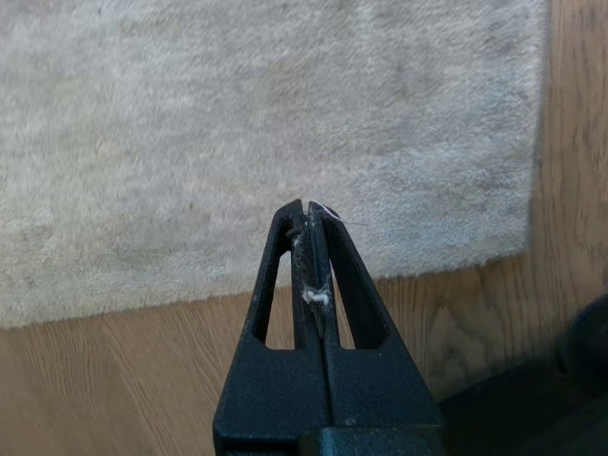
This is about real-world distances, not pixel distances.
- measured distance pixel <391, 36> to pixel <45, 66>: 31.7 centimeters
- pixel <49, 18> camera depth: 37.5 centimeters
- est. distance pixel <574, 243> to pixel <269, 47>: 37.7 centimeters
